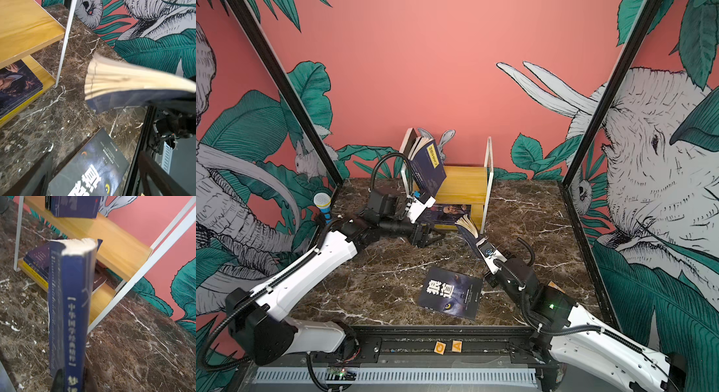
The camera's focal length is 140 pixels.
What distance separates the point at x=91, y=227 from the camera? Reply in plain English.
=> 33.3 centimeters or so.
What distance separates the point at x=25, y=359 from the camera? Reply in plain English.
=> 28.4 centimeters or so.
What distance separates the point at x=132, y=284 from the camera? Reply in plain English.
=> 27.0 centimeters or so.
What distance separates the point at x=98, y=297 from the camera? Reply in plain English.
=> 46.4 centimeters or so.
What distance separates the point at x=185, y=287 from the camera? Reply in plain English.
=> 60.2 centimeters or so.
What distance separates the point at x=97, y=375 from the camera? Reply in plain English.
=> 34.7 centimeters or so.
